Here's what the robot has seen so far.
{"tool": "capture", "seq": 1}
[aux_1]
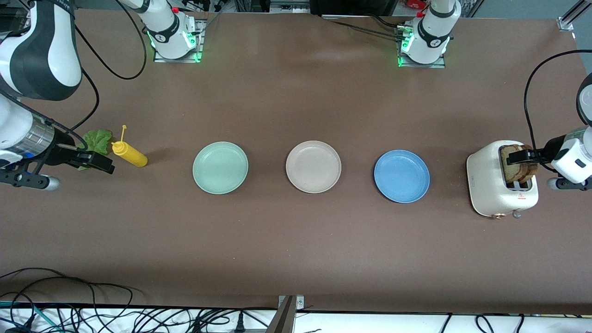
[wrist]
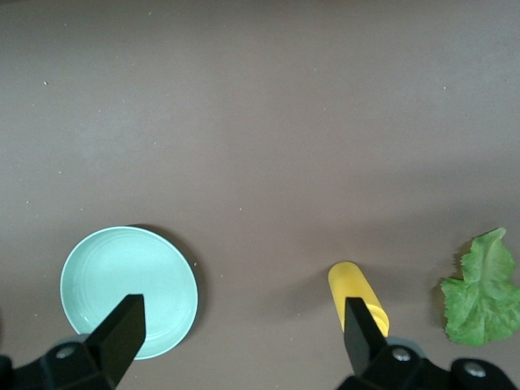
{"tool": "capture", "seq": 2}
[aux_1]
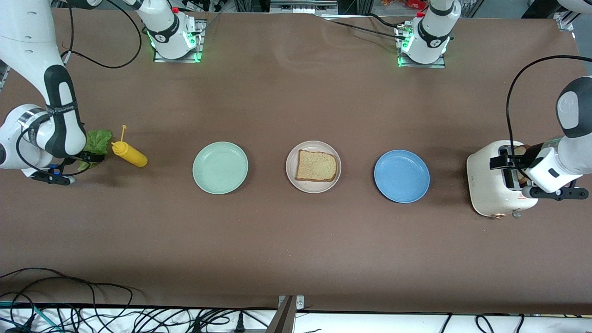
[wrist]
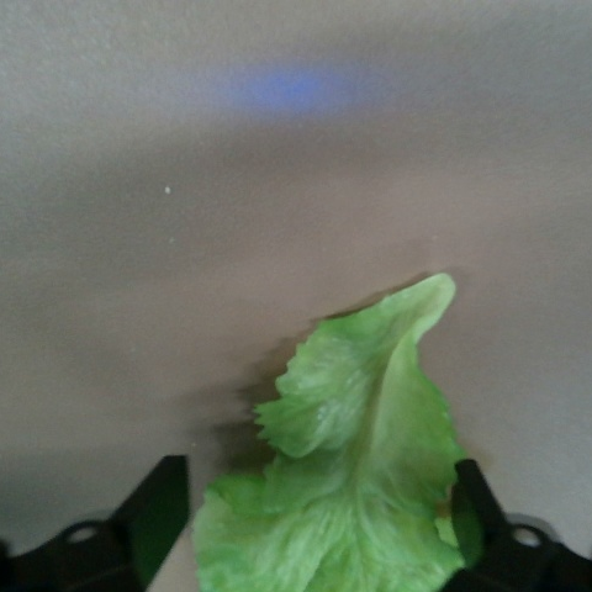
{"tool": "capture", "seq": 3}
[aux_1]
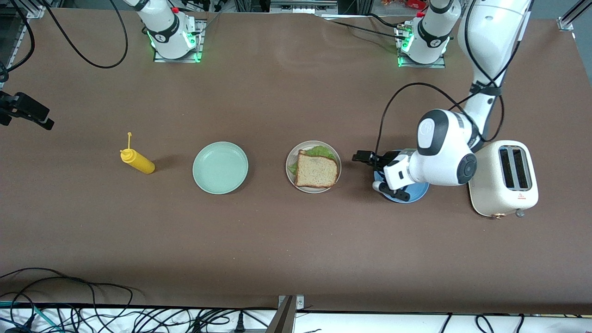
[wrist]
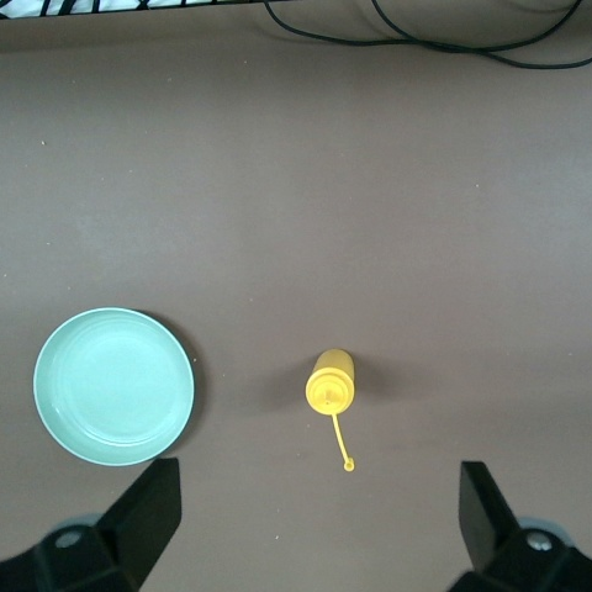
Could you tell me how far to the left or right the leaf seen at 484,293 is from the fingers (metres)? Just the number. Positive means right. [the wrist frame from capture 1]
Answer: 0.309
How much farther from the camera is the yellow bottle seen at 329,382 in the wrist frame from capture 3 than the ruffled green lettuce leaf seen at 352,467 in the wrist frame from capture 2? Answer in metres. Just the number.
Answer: 0.306
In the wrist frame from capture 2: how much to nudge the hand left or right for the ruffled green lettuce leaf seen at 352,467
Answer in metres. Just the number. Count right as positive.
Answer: 0.010
